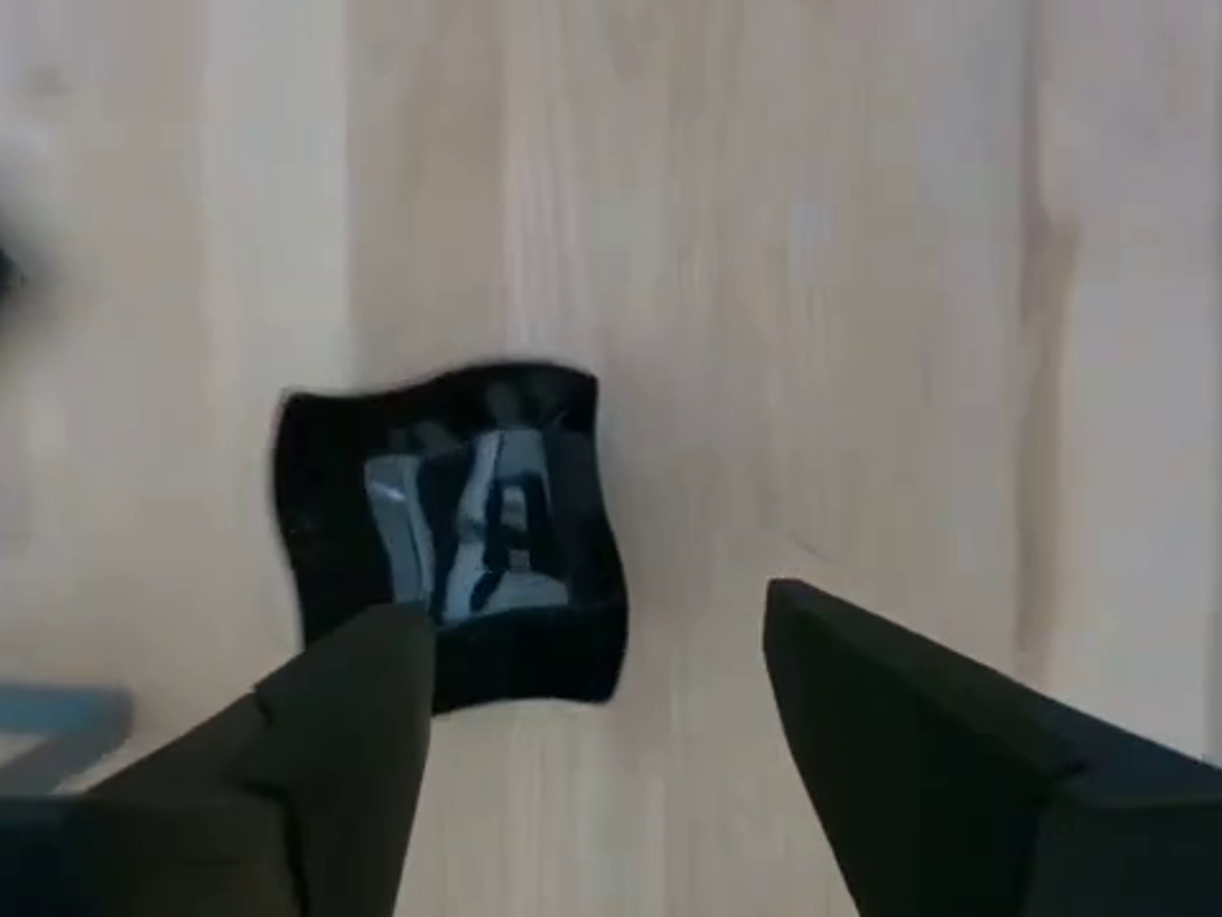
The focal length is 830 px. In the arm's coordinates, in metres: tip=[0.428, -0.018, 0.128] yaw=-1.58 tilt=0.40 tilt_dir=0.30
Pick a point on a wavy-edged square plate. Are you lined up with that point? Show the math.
Wavy-edged square plate: pixel (454, 531)
Going straight down, the gripper lands at: (607, 554)
Error right in the picture: about -0.037 m
Error up in the picture: about 0.006 m
Picture right, in the arm's axes = (cos(yaw), sin(yaw)) = (cos(-1.58), sin(-1.58)) = (-0.009, -1.000)
Picture up, in the arm's axes = (-sin(yaw), cos(yaw)) = (1.000, -0.009)
Move = error right * picture right + error up * picture up = -0.037 * (-0.009, -1.000) + 0.006 * (1.000, -0.009) = (0.006, 0.037) m
Target = tip + move = (0.428, -0.018) + (0.006, 0.037) = (0.434, 0.019) m
Distance to move = sqrt(0.006^2 + 0.037^2) = 0.037 m
Lined up (within 0.02 m)? 0.037 >= 0.02, so no
